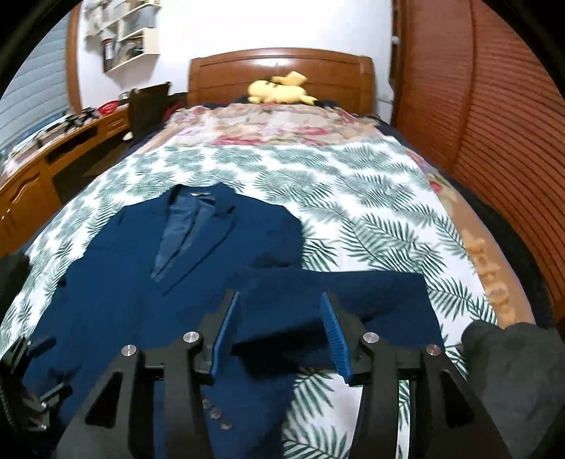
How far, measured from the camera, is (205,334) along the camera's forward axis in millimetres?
75

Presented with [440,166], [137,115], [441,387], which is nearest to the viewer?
[441,387]

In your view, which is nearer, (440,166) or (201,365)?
(201,365)

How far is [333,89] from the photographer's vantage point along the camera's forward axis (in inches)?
50.65

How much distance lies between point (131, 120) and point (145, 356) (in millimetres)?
1434

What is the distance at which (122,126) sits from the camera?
1.23 meters

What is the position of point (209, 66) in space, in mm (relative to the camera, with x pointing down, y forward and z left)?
(-1330, 1199, 566)

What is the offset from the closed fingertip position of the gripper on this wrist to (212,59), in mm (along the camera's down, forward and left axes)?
(-1421, 1046, 541)

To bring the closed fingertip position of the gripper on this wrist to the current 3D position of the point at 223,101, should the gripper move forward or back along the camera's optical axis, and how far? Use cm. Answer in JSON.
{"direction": "forward", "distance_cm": 120.5}

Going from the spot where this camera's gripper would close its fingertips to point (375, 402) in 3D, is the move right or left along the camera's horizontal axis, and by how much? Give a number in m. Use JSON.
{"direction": "right", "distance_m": 0.025}

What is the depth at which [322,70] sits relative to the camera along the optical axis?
3.991 ft

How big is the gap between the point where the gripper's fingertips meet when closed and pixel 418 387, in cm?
9.1

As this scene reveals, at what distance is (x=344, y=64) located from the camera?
3.890 feet

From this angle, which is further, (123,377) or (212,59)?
(212,59)

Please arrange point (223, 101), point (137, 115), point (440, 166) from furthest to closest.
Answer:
point (223, 101)
point (137, 115)
point (440, 166)

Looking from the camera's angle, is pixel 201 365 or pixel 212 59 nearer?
pixel 201 365

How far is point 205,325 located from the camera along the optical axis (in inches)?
3.19

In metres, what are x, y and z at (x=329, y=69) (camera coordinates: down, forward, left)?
(-1.249, 1.212, -0.336)

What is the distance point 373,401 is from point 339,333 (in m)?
0.04

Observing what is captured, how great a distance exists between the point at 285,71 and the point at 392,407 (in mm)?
1736

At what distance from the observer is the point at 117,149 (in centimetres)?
118.9

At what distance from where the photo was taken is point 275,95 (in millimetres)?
1227

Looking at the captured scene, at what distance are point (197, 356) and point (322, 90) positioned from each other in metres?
1.70

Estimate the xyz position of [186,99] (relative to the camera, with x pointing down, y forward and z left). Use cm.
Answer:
(-110.2, 132.6, 76.0)

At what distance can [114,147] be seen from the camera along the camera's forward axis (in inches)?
47.76

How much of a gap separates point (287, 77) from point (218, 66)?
544 mm
